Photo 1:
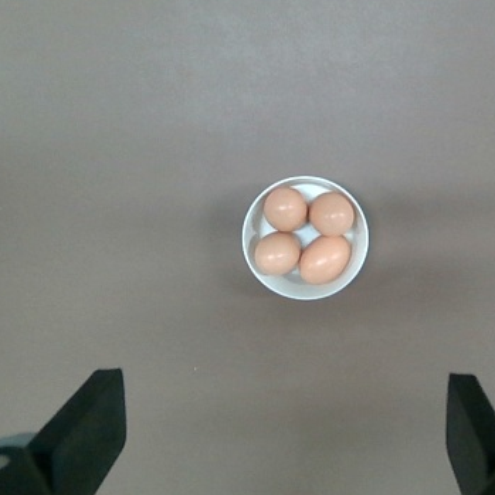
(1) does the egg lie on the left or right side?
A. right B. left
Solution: A
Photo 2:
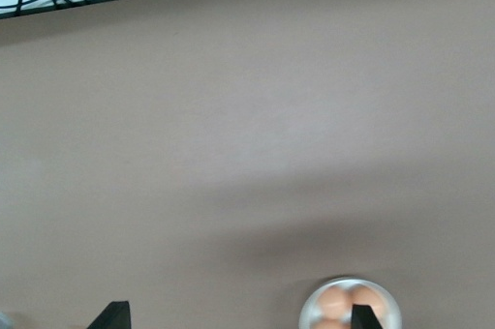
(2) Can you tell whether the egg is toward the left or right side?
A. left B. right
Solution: B
